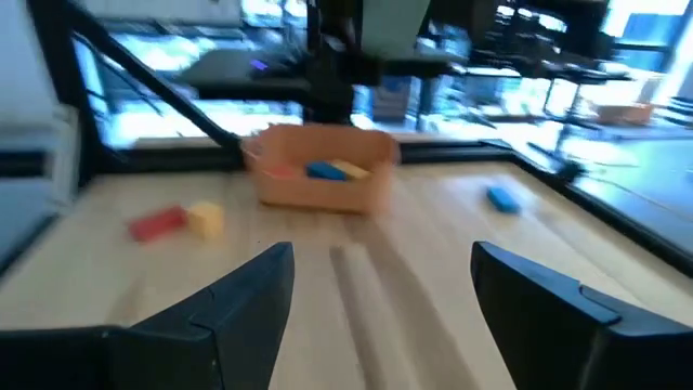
Operator: Please say distance from gripper finger tip until the red block at column 165, row 221.
Robot: 38.5cm
